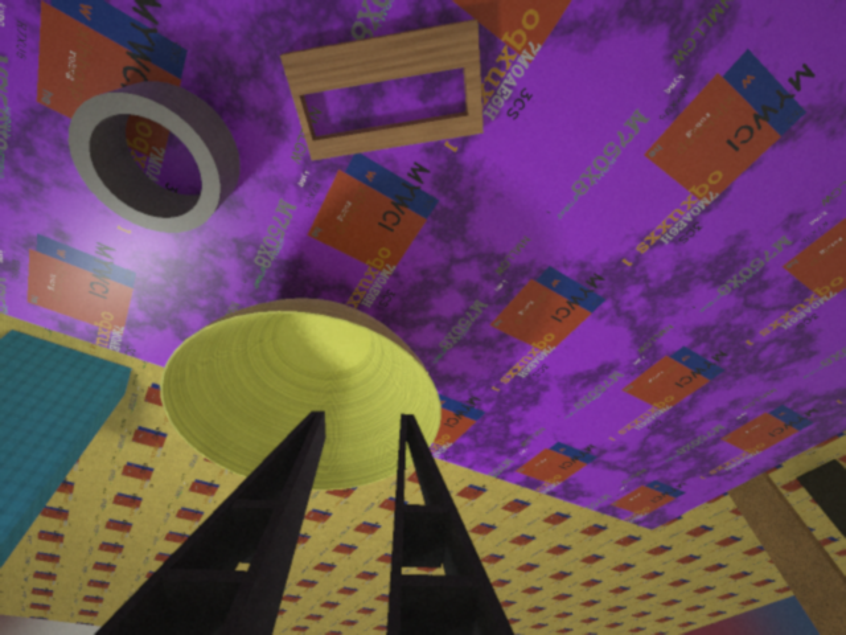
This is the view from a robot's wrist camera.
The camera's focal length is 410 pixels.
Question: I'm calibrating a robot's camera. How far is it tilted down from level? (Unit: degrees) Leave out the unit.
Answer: 52

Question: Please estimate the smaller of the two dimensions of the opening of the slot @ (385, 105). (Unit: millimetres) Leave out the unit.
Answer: 33

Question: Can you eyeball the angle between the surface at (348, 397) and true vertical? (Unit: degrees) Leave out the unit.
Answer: 40

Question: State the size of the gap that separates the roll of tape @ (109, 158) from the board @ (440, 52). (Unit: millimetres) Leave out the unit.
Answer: 61

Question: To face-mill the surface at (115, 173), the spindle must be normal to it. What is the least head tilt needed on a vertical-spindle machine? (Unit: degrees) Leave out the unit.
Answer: 90

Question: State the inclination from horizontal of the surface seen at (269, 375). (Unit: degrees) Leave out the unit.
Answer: 50

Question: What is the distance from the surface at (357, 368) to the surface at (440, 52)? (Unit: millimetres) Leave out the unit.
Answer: 335

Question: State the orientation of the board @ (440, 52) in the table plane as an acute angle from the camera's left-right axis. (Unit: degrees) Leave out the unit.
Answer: 8

